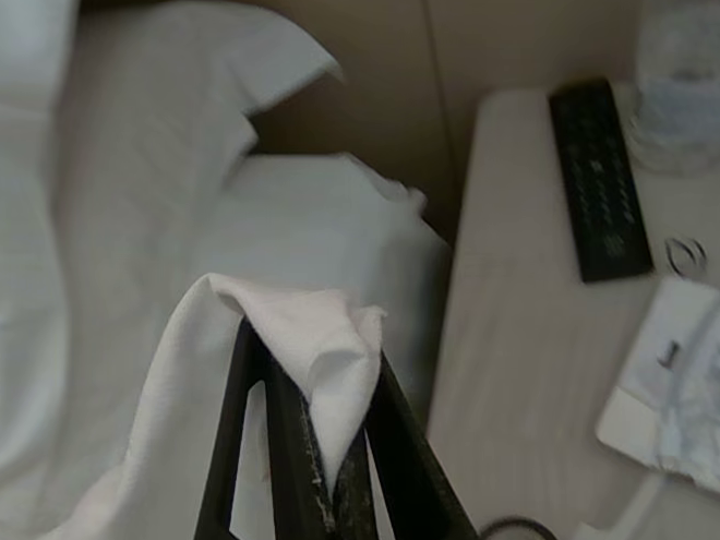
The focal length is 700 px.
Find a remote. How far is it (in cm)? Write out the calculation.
Position in the image: (599, 179)
Edges: (564, 187), (632, 174)
Span in pixels = √((632 - 564)² + (187 - 174)²) = 69 px
Real span ≈ 5.0 cm
Depth = focal length · real span / span in pixels = 700 · 5.0 / 69 = 50.7 cm
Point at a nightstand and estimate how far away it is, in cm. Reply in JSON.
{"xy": [538, 404], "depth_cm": 49.0}
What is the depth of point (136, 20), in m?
0.52
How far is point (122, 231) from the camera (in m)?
0.47
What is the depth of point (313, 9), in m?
0.58
